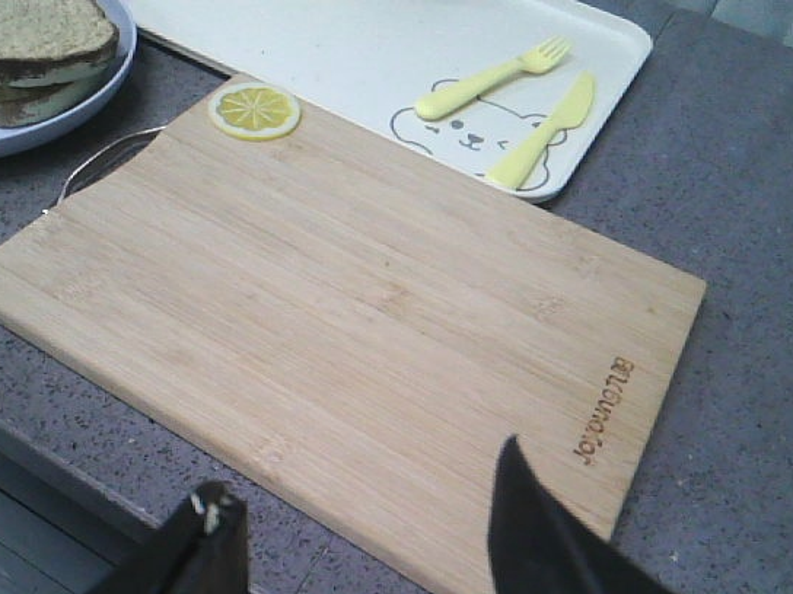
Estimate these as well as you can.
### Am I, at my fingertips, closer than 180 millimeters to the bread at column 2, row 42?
no

